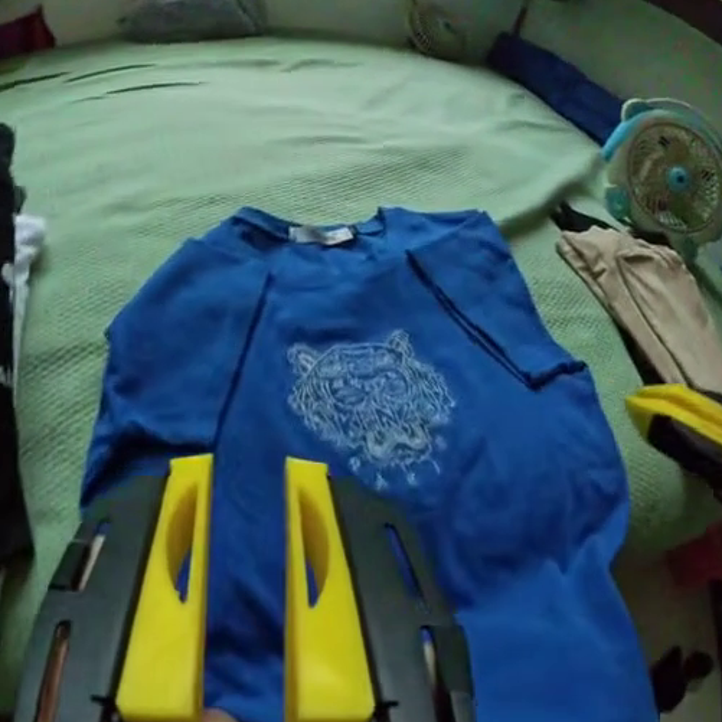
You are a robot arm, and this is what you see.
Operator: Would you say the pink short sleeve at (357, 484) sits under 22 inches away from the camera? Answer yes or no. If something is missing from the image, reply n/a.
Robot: n/a
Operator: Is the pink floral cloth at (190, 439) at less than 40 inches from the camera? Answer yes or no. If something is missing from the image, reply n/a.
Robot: n/a
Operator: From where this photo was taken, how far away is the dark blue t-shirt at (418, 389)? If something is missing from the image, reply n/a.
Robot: 14.7 inches.
